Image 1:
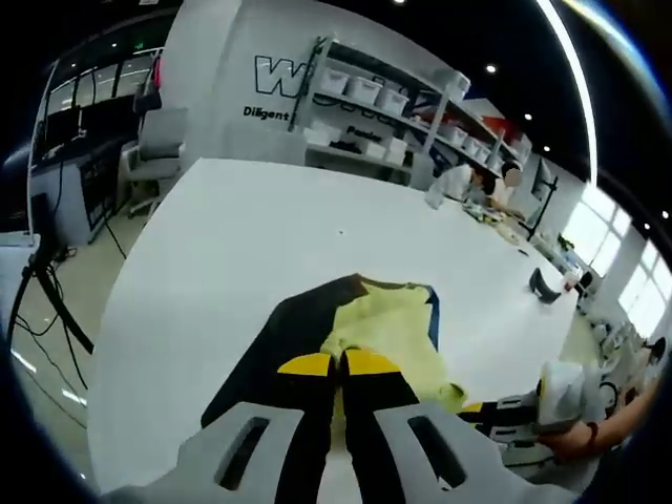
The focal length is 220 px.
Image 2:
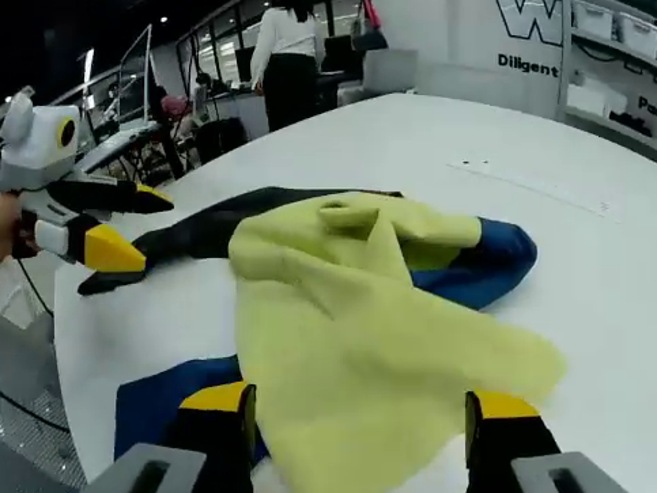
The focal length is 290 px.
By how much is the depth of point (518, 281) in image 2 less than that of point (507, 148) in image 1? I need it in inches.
106 inches
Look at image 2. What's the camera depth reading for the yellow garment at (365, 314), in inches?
~5 inches
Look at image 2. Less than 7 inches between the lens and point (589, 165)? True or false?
false
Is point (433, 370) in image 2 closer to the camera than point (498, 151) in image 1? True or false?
true
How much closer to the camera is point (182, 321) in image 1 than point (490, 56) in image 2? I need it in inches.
58 inches
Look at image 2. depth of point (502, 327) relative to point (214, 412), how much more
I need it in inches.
~2 inches
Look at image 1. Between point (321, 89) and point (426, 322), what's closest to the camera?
point (426, 322)
